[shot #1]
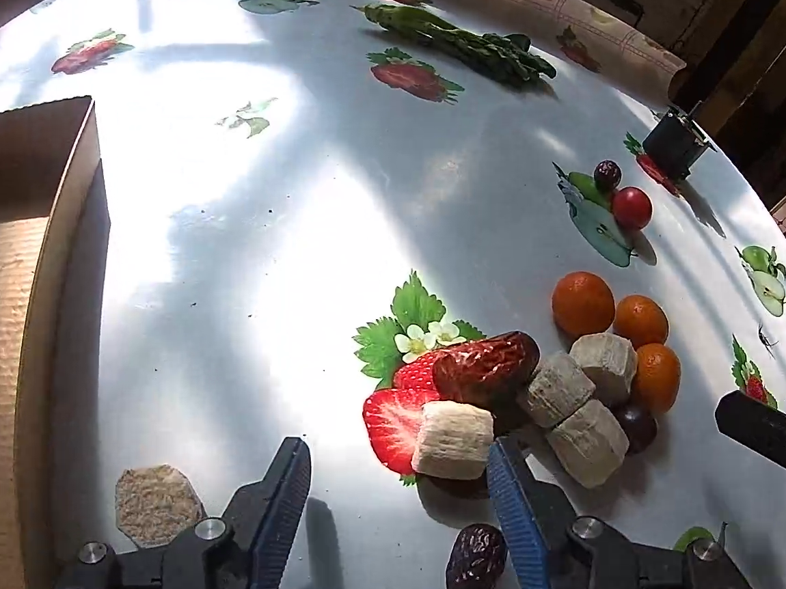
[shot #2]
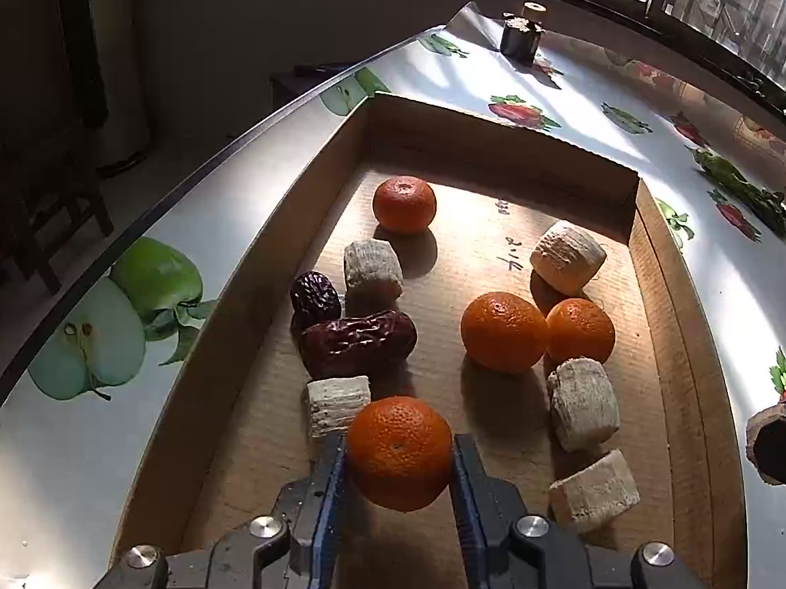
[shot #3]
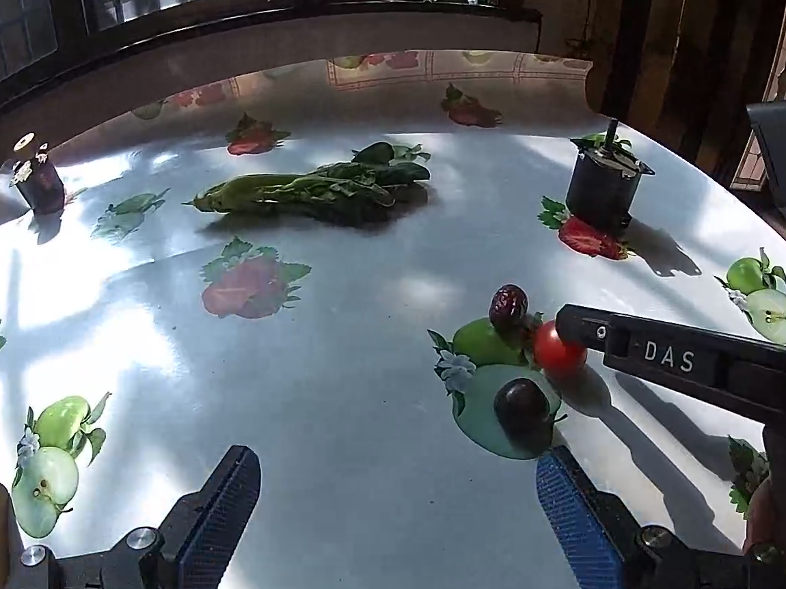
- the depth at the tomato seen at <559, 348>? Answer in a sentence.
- The camera is 7.7 inches from the tomato seen at <559, 348>.
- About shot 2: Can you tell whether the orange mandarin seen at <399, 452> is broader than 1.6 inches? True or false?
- false
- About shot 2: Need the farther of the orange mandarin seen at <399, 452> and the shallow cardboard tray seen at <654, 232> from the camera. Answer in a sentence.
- I'd go with the shallow cardboard tray.
